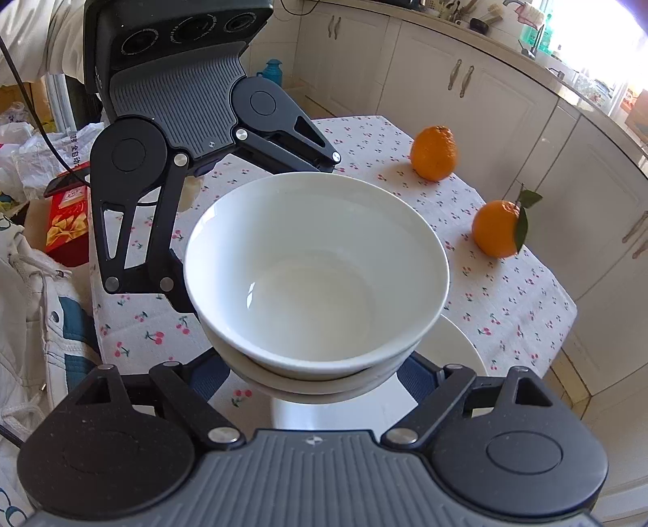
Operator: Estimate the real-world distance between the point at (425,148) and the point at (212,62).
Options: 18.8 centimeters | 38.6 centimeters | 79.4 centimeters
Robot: 38.6 centimeters
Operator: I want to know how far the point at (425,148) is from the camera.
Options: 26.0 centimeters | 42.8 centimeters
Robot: 42.8 centimeters
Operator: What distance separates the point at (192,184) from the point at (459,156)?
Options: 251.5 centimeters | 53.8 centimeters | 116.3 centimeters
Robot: 116.3 centimeters
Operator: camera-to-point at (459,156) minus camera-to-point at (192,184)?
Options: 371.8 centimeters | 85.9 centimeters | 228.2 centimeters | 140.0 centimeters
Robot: 85.9 centimeters
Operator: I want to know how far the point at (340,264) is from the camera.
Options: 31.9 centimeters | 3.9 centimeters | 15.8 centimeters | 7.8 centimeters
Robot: 15.8 centimeters
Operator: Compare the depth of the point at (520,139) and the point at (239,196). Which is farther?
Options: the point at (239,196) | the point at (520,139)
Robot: the point at (520,139)
